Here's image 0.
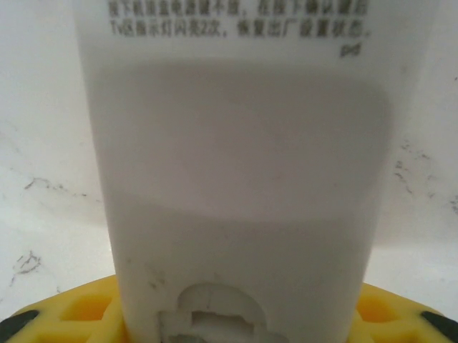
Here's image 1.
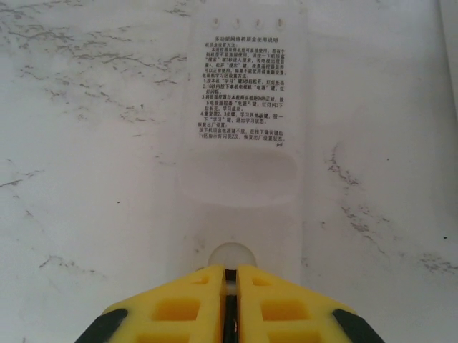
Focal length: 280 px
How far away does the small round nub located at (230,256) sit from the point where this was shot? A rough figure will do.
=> ~10 cm
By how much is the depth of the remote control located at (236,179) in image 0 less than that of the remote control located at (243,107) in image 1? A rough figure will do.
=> 7 cm
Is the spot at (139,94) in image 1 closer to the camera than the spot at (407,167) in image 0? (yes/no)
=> No
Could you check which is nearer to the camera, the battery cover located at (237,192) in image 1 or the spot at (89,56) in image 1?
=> The battery cover located at (237,192) in image 1
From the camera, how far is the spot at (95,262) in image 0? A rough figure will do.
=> ~11 cm
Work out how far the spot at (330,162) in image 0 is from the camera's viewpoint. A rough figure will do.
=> ~5 cm
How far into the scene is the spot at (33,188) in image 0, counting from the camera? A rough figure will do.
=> ~11 cm
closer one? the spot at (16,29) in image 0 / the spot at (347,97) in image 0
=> The spot at (347,97) in image 0
